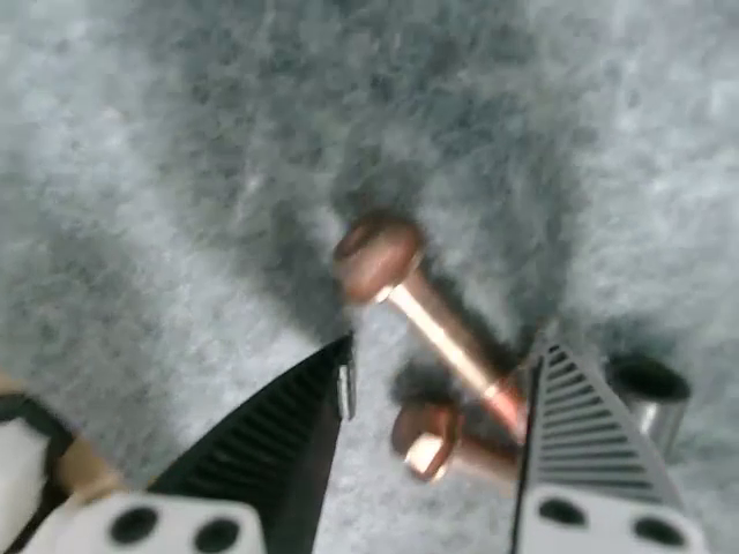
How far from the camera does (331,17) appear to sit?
9.5 cm

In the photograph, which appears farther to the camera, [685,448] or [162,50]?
[685,448]

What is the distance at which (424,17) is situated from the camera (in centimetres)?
9.4

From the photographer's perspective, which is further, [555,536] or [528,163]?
[528,163]

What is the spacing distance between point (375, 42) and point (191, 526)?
85mm

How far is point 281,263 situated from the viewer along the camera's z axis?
0.115 meters

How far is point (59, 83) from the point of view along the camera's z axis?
10.1 centimetres

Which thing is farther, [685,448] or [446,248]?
[685,448]

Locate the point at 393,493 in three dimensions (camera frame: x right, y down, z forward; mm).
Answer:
(6, 59, 143)

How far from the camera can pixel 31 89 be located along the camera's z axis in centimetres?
10.2

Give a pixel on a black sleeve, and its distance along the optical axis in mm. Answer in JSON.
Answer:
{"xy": [648, 388], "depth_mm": 118}

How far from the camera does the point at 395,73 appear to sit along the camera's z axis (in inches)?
3.88

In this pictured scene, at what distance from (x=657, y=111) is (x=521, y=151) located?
0.026 m

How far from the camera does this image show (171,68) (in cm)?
9.9

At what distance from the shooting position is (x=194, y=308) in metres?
0.121

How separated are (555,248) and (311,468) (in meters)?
0.068

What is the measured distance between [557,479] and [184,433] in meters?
0.095

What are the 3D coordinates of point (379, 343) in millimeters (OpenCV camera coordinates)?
(2, 16, 123)
